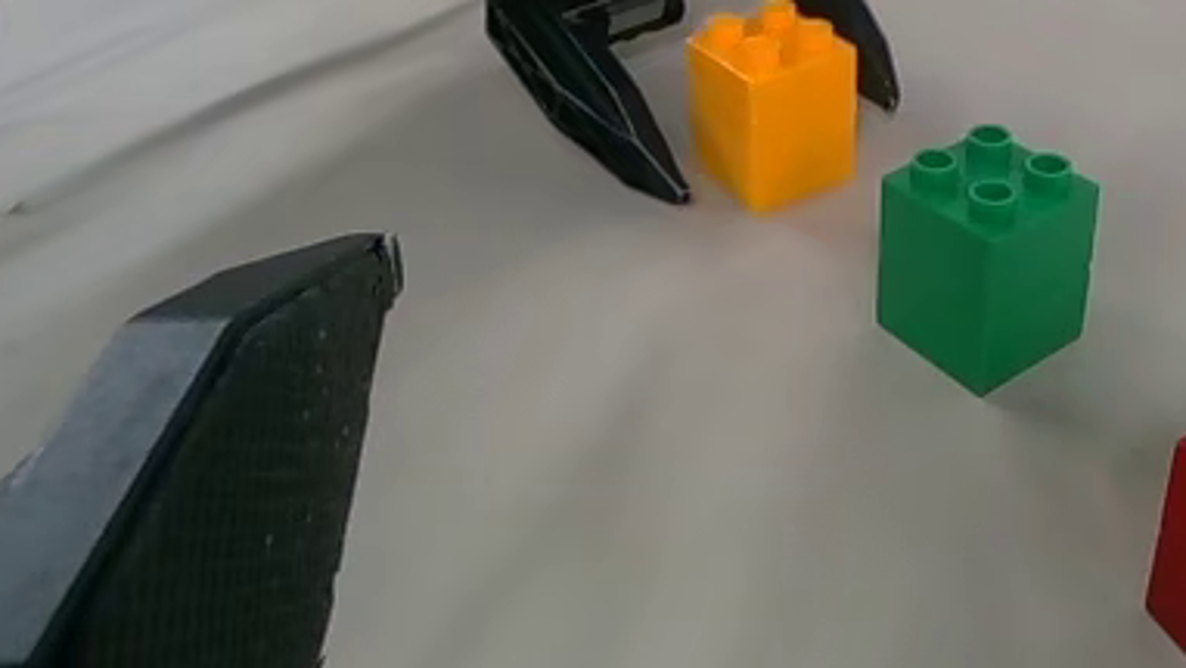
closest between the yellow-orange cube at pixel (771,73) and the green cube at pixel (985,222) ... green cube
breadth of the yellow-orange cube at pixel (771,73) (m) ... 0.04
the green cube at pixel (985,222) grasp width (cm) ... 4
